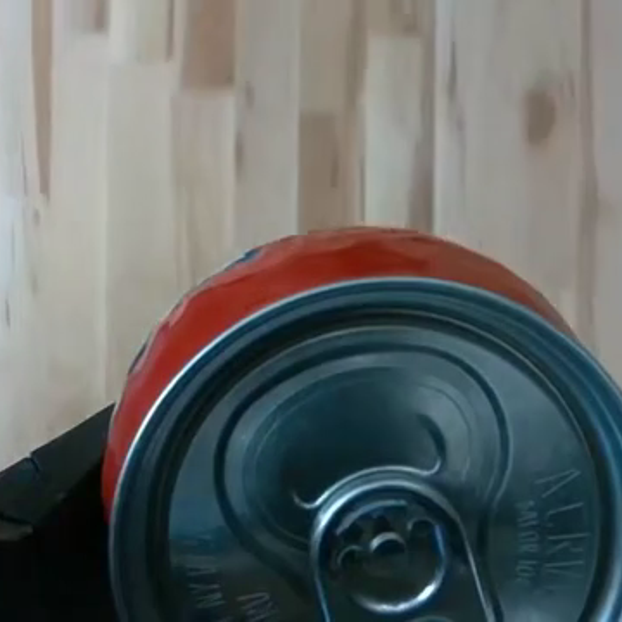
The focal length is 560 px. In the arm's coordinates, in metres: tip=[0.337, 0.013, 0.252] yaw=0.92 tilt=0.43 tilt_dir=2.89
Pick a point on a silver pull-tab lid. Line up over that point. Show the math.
Silver pull-tab lid: pixel (384, 451)
Spot straight below the gripper: (335, 413)
Error right in the image ≈ 0.010 m
Error up in the image ≈ 0.000 m
Image right, in the arm's axes = (cos(yaw), sin(yaw)) = (cos(0.92), sin(0.92)) = (0.606, 0.796)
Image up, in the arm's axes = (-sin(yaw), cos(yaw)) = (-0.796, 0.606)
Move = error right × image right + error up × image up = 0.010 × (0.606, 0.796) + 0.000 × (-0.796, 0.606) = (0.006, 0.008) m
New position = tip + move = (0.337, 0.013) + (0.006, 0.008) = (0.343, 0.021) m
Length of the move = √(0.006² + 0.008²) = 0.010 m
Lined up before moving (within 0.02 m)? 0.010 < 0.02, so yes
